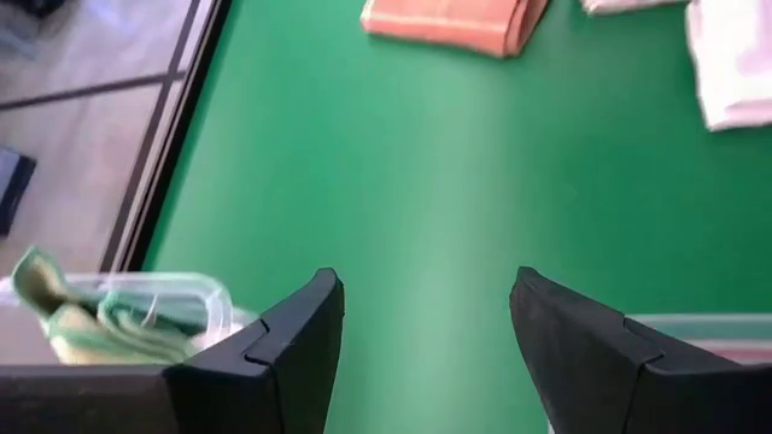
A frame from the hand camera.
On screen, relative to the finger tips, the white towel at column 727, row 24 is higher.
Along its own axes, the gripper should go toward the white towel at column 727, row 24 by 0.27 m to the right and 0.10 m up.
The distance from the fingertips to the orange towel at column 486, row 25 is 0.38 m.
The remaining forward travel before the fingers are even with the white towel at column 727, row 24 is 0.26 m.
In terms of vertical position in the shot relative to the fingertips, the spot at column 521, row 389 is further down.
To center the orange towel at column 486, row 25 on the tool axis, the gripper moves 0.09 m to the right and 0.11 m up.
